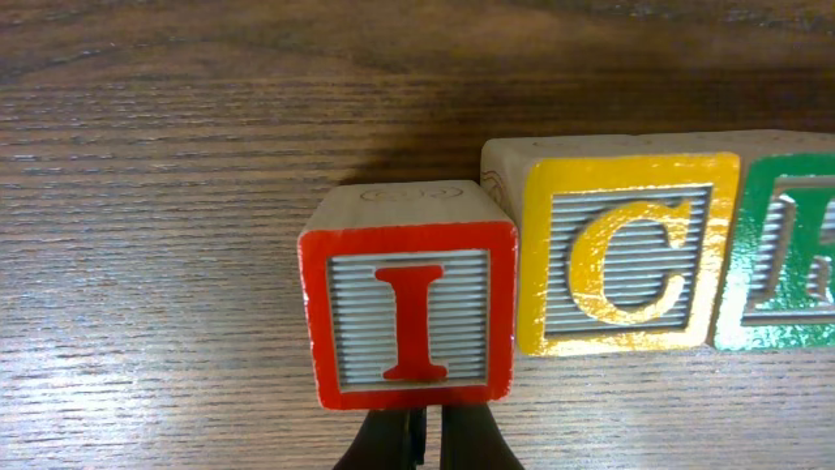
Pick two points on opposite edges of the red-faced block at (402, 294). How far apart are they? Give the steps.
True size ≈ 3.0 cm
Endpoints: (306, 299), (515, 290)
Apparent size = √((515 − 306)² + (299 − 290)²) = 209 px
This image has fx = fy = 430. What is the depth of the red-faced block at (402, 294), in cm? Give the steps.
Depth = focal length × true size / apparent size = 430 × 3.0 / 209 = 6.2 cm
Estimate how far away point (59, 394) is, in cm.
9.8
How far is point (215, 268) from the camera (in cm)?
9.0
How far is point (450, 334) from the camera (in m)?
0.062
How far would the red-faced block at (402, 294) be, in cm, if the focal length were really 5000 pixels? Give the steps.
Depth = focal length × true size / apparent size = 5000 × 3.0 / 209 = 71.8 cm
